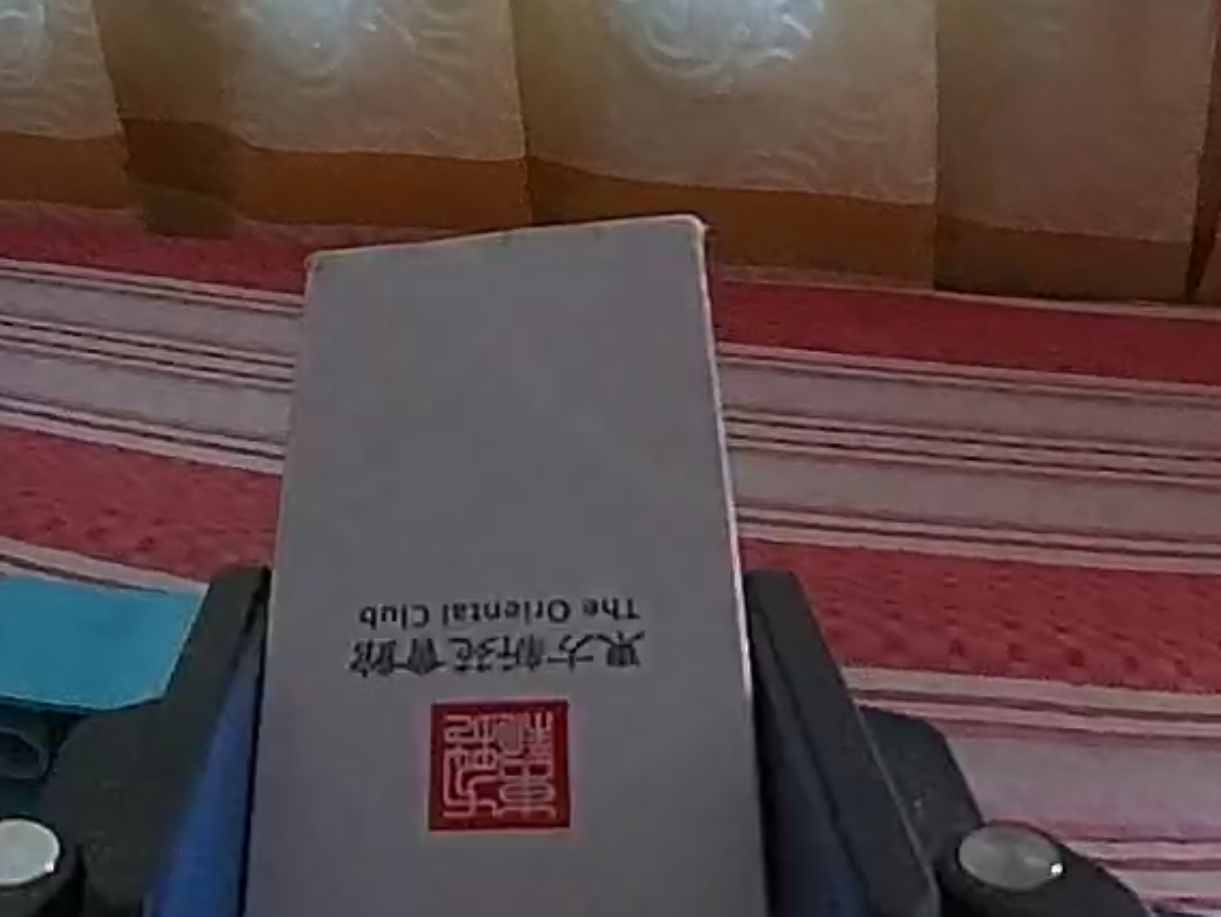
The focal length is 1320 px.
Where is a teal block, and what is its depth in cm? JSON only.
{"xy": [56, 675], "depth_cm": 21.7}
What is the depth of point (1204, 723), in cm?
24.6
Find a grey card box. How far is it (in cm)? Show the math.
Location: (506, 654)
Edges: (263, 656), (744, 622)
Size in pixels = √((744 − 263)² + (656 − 622)²) = 482 px
Physical size ≈ 4.0 cm
Depth = focal length × physical size / size in pixels = 1320 × 4.0 / 482 = 11.0 cm
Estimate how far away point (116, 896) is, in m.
0.07
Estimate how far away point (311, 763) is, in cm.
9.9
